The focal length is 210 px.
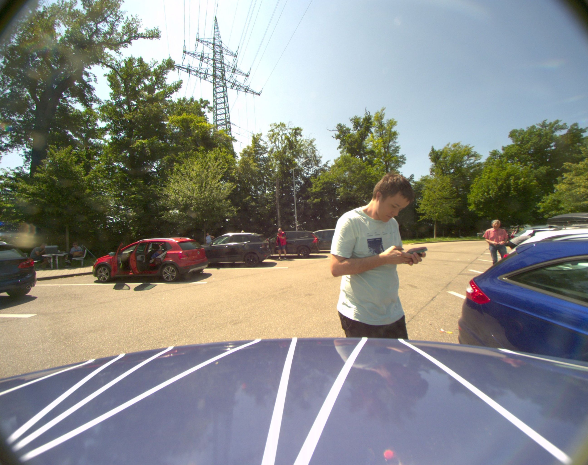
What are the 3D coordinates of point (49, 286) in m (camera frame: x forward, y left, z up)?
(7.30, 8.68, -1.84)

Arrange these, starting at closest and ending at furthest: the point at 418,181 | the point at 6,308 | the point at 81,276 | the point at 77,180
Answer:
the point at 6,308
the point at 81,276
the point at 77,180
the point at 418,181

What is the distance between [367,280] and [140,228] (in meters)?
24.1

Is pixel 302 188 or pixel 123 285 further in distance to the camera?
pixel 302 188

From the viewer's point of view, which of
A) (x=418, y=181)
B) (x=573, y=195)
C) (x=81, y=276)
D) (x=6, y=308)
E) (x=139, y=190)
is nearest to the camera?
(x=6, y=308)

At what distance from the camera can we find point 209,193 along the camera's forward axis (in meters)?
17.2

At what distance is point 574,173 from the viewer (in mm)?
14445

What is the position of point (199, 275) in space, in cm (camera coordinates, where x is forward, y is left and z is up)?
(827, 385, -163)

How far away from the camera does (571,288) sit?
1.27 metres

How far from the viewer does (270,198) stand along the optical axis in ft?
92.5

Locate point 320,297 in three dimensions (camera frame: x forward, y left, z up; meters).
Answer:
(1.22, -0.15, -0.37)

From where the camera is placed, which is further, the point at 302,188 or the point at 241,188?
the point at 302,188

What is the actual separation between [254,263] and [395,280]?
28.5 feet

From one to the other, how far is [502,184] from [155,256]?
33.9m

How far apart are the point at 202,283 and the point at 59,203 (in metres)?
10.9

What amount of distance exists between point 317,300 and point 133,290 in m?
7.53

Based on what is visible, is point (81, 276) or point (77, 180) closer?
point (81, 276)

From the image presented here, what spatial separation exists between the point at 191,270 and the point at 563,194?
83.0ft

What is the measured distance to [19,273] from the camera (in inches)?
209

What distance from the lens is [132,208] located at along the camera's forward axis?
2176 cm

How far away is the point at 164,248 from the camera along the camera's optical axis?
7.87 meters

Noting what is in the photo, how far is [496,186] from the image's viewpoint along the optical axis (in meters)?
23.9

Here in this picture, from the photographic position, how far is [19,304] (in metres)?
5.53
